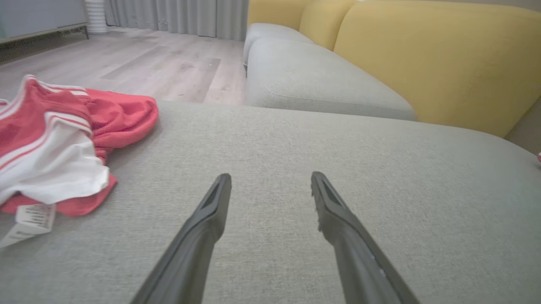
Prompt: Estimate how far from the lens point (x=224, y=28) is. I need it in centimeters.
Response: 326.2

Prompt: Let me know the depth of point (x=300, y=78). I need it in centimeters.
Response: 69.0

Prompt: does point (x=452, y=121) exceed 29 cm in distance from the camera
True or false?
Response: True.

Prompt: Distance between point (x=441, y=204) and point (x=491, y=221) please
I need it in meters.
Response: 0.064

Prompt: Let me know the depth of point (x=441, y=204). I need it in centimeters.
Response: 24.5

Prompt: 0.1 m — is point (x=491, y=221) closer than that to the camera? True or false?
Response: False.

